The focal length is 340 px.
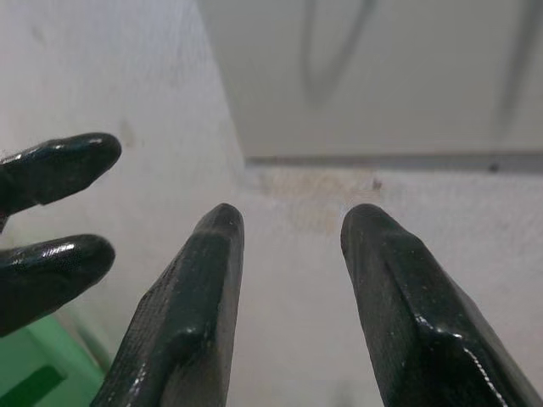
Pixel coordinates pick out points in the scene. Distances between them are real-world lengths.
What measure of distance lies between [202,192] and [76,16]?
16.0 cm

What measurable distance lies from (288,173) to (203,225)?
11.7 centimetres

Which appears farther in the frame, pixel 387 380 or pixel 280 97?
pixel 280 97

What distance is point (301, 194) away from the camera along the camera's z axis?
19.7 cm

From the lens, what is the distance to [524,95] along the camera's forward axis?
4.29 inches

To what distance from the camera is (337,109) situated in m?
0.152

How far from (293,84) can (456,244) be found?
0.341 ft

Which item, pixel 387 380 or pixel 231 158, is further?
pixel 231 158

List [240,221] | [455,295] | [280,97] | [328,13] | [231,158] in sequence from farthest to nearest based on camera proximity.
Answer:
[231,158]
[280,97]
[328,13]
[240,221]
[455,295]

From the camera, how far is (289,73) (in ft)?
0.517

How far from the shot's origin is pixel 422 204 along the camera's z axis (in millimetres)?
154

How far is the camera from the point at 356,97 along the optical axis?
144mm

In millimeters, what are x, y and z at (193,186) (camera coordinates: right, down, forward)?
(-61, -10, 262)

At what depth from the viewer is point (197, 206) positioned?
10.64 inches

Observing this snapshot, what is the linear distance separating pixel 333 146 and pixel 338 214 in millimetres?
42

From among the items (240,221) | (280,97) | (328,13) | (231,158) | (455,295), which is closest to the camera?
(455,295)

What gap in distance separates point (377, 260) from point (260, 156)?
0.137m

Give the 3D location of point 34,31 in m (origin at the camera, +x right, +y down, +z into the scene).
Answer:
(-0.213, -0.150, 0.306)

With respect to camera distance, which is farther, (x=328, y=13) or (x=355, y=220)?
(x=328, y=13)

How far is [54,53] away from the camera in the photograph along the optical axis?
0.992 ft

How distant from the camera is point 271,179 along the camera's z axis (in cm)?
20.6

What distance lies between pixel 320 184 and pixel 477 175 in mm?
74

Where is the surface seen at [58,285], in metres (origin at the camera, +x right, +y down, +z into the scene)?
(-0.073, 0.030, 0.117)
